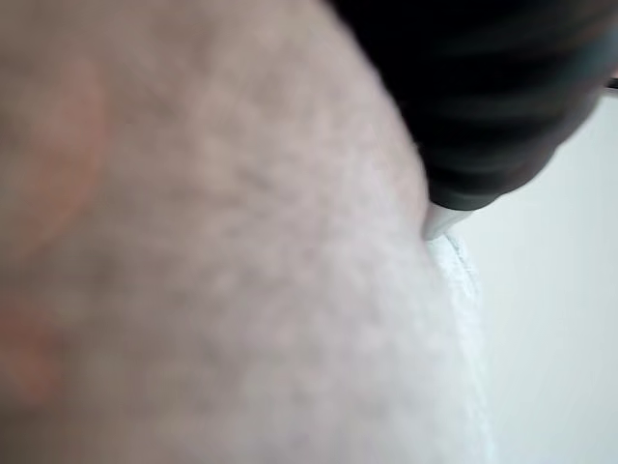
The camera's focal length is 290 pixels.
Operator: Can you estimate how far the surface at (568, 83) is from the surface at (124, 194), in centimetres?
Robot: 11.1 cm
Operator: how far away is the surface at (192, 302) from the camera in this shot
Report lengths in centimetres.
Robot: 5.1 cm
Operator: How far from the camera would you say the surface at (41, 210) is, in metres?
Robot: 0.049 m
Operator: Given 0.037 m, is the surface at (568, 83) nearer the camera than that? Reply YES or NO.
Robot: NO
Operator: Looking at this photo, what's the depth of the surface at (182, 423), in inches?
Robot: 2.1 in
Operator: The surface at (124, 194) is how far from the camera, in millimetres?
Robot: 34 mm
